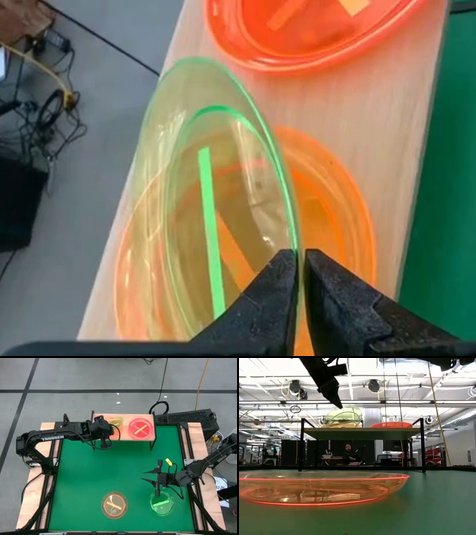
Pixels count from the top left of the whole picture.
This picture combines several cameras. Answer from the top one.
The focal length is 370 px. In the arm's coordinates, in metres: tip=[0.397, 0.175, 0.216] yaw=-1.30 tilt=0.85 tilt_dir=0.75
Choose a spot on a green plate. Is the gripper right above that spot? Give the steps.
Green plate: at (210, 191)
Spot straight below the gripper: (411, 321)
Offset right in the image ≈ -0.055 m
Offset up in the image ≈ 0.048 m
Image right, in the arm's axes = (cos(yaw), sin(yaw)) = (cos(-1.30), sin(-1.30)) = (0.267, -0.964)
Image up, in the arm's axes = (-sin(yaw), cos(yaw)) = (0.964, 0.267)
Move = offset right × image right + offset up × image up = -0.055 × (0.267, -0.964) + 0.048 × (0.964, 0.267) = (0.032, 0.066) m
Goal = tip + move = (0.397, 0.175) + (0.032, 0.066) = (0.429, 0.241) m
Length of the move = √(0.032² + 0.066²) = 0.073 m
Lined up (within 0.02 m)? 0.073 ≥ 0.02, so no
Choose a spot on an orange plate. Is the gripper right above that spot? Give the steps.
Orange plate: at (341, 222)
Spot straight below the gripper: (411, 321)
Offset right in the image ≈ -0.005 m
Offset up in the image ≈ 0.035 m
Image right, in the arm's axes = (cos(yaw), sin(yaw)) = (cos(-1.30), sin(-1.30)) = (0.267, -0.964)
Image up, in the arm's axes = (-sin(yaw), cos(yaw)) = (0.964, 0.267)
Move = offset right × image right + offset up × image up = -0.005 × (0.267, -0.964) + 0.035 × (0.964, 0.267) = (0.032, 0.014) m
Goal = tip + move = (0.397, 0.175) + (0.032, 0.014) = (0.429, 0.189) m
Length of the move = √(0.032² + 0.014²) = 0.035 m
Lined up (within 0.02 m)? 0.035 ≥ 0.02, so no
